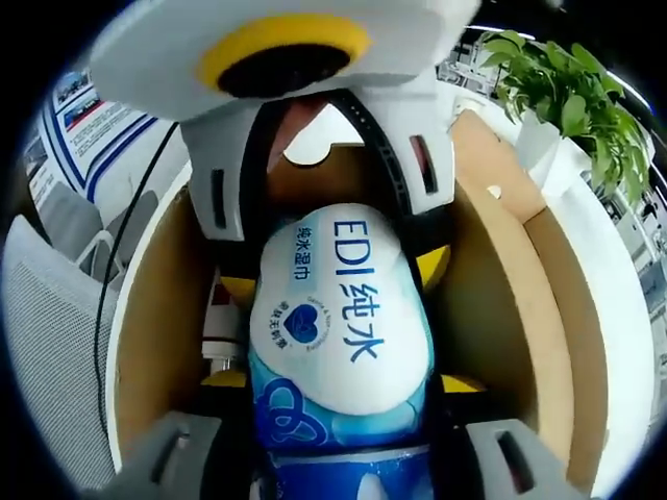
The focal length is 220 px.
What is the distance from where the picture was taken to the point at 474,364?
3.25 inches

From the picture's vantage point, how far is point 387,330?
84 mm

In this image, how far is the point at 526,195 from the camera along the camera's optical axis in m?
0.144

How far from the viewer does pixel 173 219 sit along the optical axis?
91 millimetres

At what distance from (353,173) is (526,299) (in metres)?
0.112

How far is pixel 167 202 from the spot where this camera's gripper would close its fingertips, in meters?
0.313

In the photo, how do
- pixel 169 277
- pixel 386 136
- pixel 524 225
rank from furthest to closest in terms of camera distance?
pixel 524 225 > pixel 169 277 > pixel 386 136

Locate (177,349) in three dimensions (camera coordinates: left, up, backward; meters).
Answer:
(0.094, -0.045, -0.092)

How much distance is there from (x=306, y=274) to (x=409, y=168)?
0.062 metres

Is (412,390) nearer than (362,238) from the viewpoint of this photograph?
Yes

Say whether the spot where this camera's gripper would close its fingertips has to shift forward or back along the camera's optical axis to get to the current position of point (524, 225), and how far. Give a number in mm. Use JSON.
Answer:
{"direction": "forward", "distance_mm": 39}

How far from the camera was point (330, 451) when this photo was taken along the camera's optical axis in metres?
0.067

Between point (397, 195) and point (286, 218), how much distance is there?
0.072m

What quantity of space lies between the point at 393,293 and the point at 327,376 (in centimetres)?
4.4

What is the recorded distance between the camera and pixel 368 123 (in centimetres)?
6.9

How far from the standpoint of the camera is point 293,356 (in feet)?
0.259

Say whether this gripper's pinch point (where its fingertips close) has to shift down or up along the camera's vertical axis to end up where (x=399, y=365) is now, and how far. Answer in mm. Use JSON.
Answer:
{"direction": "up", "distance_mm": 18}

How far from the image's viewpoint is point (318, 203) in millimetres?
138

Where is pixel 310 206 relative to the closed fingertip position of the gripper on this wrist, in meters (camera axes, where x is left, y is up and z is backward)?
(0.033, 0.096, -0.011)

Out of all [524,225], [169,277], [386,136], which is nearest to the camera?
[386,136]

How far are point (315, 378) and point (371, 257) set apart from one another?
0.190 feet

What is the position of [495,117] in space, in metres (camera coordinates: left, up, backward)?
(-0.552, 0.554, -0.509)

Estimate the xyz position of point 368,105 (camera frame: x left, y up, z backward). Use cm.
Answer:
(-0.9, 5.6, -6.0)

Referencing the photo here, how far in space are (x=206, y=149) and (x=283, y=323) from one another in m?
0.077

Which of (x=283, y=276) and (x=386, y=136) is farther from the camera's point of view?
(x=283, y=276)

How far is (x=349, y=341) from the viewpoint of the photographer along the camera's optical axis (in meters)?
0.081
